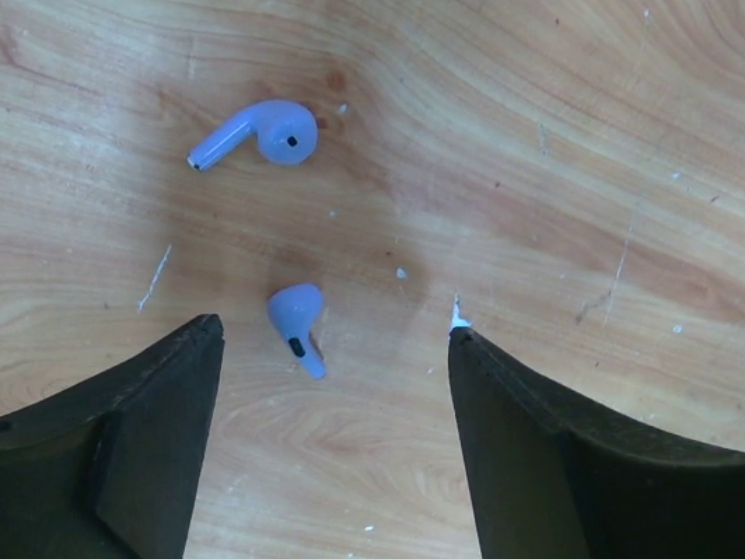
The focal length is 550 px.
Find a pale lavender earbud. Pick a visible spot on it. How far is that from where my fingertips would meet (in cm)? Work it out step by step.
Where the fingertips would meet: pixel (330, 336), depth ≈ 14.9 cm
Pale lavender earbud: pixel (286, 129), depth ≈ 13.1 cm
Ahead = object depth - fingertip depth = 13.1 - 14.9 = -1.8 cm
Right of the fingertips ≈ -1.1 cm
Down from the fingertips ≈ -5.2 cm
Straight-line distance = √(ahead² + right² + down²) = √((-1.8)² + (-1.1)² + (-5.2)²) = 5.6 cm
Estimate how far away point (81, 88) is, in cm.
13.2
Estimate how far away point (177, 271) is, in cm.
15.3
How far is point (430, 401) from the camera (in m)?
0.184
